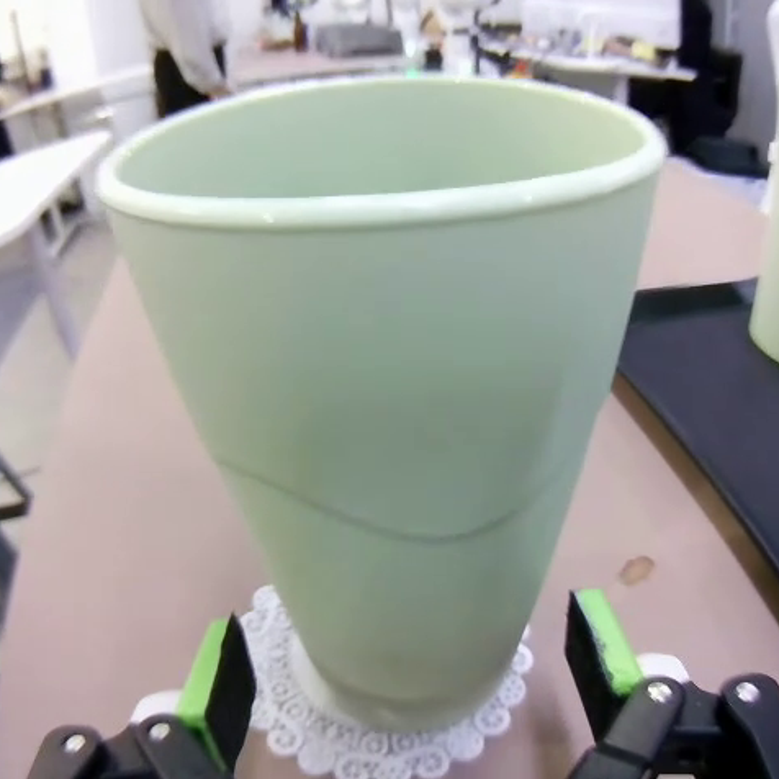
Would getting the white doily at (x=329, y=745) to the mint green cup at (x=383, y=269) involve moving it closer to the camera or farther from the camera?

Closer.

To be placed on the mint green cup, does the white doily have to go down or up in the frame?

Up.

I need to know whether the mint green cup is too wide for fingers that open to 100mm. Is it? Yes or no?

No.

